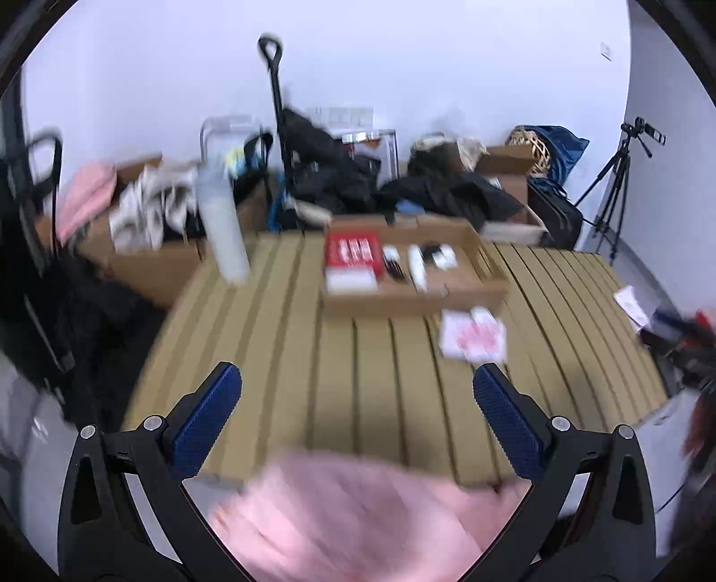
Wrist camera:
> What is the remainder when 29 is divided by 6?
Five
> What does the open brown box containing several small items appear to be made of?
Cardboard
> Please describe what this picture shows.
A gripper with two dark jaws faces a slatted surface holding an open box of small items, with boxes, bags and fabric piled behind it against a pale wall.
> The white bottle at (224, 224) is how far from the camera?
41.7 cm
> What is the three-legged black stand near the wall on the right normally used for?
Supporting a camera or similar device
